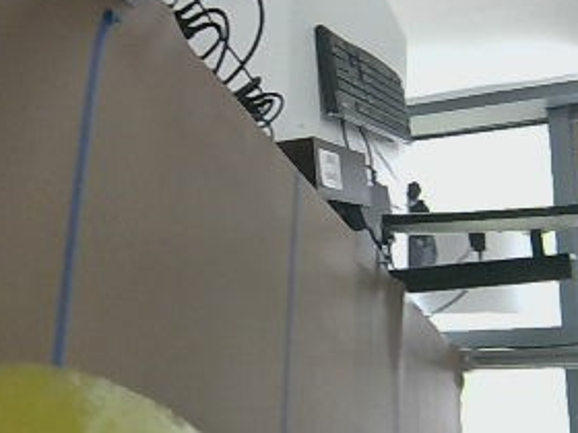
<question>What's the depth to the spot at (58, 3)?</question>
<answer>About 26.9 inches.</answer>
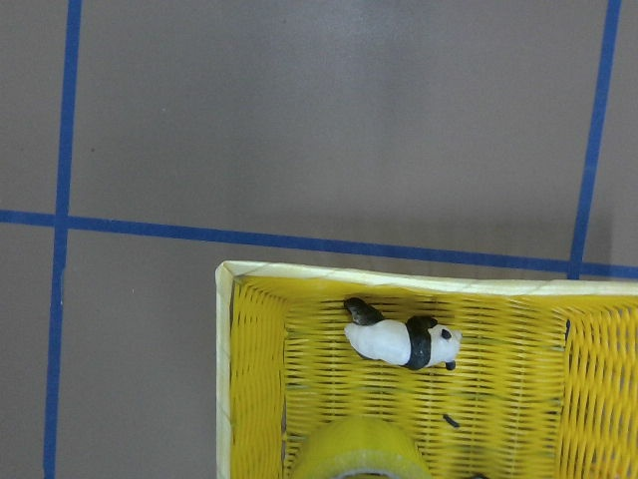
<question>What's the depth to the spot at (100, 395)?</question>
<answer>About 14.3 inches.</answer>
